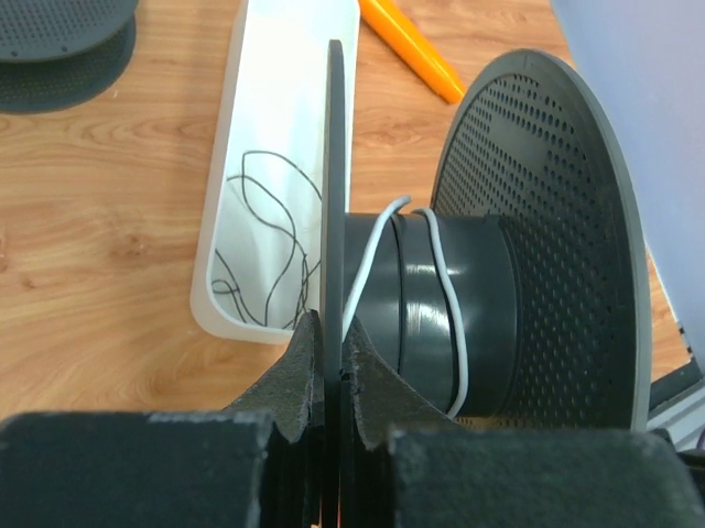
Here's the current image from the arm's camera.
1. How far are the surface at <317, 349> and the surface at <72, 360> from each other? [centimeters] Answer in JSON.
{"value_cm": 28.8}
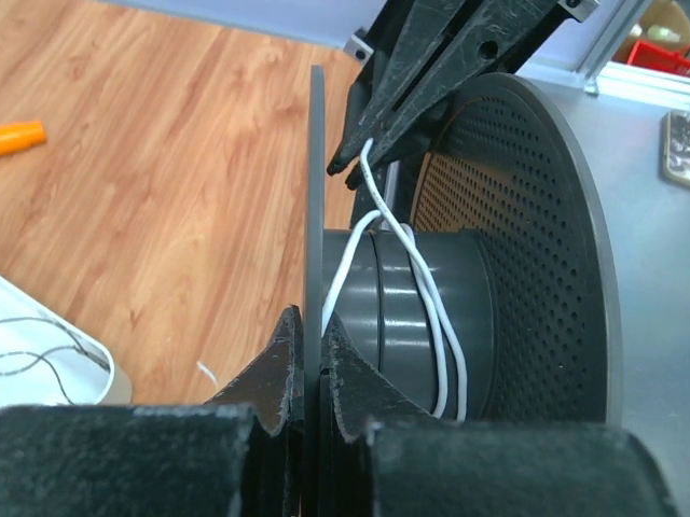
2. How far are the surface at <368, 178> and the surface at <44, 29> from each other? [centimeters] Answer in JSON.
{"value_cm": 73.8}
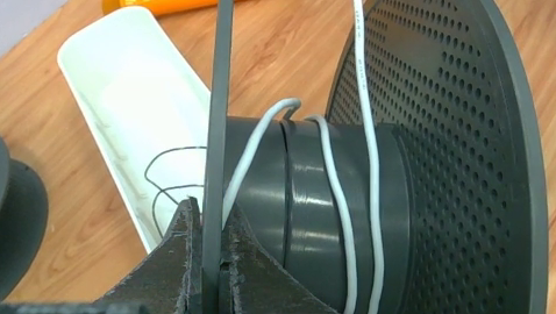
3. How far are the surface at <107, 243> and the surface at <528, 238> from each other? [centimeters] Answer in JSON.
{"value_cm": 38.5}
